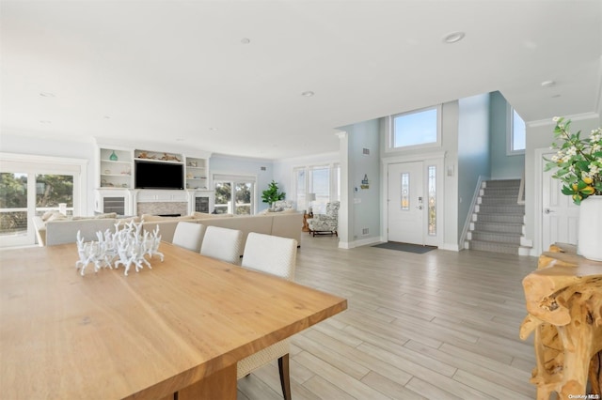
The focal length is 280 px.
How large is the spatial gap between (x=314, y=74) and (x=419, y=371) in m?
2.89

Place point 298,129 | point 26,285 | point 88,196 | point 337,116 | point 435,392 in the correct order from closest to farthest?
point 26,285 → point 435,392 → point 337,116 → point 298,129 → point 88,196

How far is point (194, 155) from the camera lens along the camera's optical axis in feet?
27.2

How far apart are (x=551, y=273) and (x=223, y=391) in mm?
1383

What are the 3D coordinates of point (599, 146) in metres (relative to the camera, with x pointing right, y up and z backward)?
(1.47, 0.27, -1.39)

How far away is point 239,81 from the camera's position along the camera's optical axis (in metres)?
3.31

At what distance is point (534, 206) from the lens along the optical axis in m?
5.00

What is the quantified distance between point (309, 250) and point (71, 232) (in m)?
4.07

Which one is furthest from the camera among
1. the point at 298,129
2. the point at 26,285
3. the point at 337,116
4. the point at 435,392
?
the point at 298,129

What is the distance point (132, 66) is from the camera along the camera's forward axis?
291cm

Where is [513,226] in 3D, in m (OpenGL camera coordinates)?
(4.42, -0.56, -5.91)

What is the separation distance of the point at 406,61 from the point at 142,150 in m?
6.85

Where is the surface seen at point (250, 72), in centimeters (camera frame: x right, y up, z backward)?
(-55, 139, -309)

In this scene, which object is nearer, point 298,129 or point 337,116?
point 337,116

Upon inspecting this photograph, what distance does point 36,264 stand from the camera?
61.8 inches

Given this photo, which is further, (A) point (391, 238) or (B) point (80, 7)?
(A) point (391, 238)

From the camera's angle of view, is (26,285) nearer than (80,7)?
Yes

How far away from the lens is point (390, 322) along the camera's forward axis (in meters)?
2.48

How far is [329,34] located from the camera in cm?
236

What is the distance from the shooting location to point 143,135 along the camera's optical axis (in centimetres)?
627

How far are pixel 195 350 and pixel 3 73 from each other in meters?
4.15

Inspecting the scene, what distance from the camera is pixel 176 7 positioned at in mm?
2021

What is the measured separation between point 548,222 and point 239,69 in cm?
554
